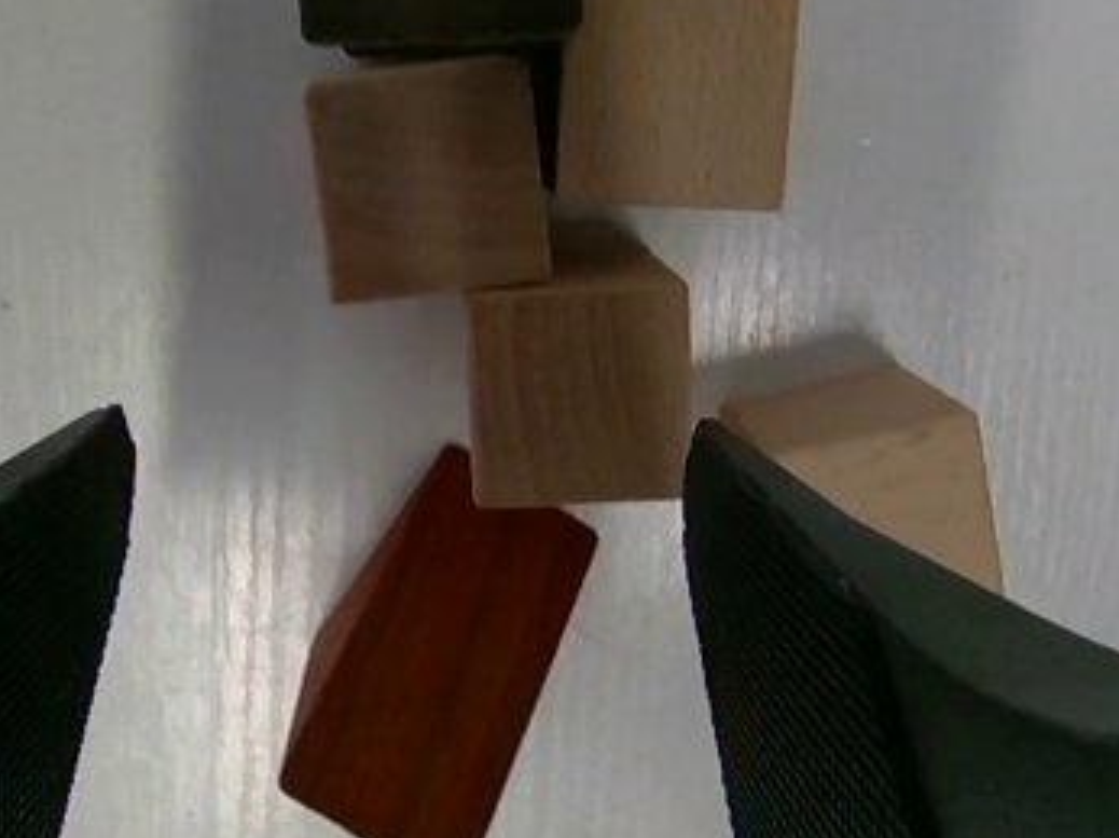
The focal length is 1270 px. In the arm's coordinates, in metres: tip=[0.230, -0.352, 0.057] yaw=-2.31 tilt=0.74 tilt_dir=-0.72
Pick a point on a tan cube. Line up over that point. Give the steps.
Tan cube: at (674, 56)
Spot straight below the gripper: (422, 360)
Error right in the image ≈ 0.033 m
Error up in the image ≈ 0.045 m
Image right, in the arm's axes = (cos(yaw), sin(yaw)) = (cos(-2.31), sin(-2.31)) = (-0.674, -0.739)
Image up, in the arm's axes = (-sin(yaw), cos(yaw)) = (0.739, -0.674)
Move = error right · image right + error up · image up = 0.033 · (-0.674, -0.739) + 0.045 · (0.739, -0.674) = (0.011, -0.055) m
Target = tip + move = (0.230, -0.352) + (0.011, -0.055) = (0.241, -0.407) m
Distance to move = √(0.011² + (-0.055)²) = 0.056 m
Lined up already (within 0.02 m)? 0.056 ≥ 0.02, so no
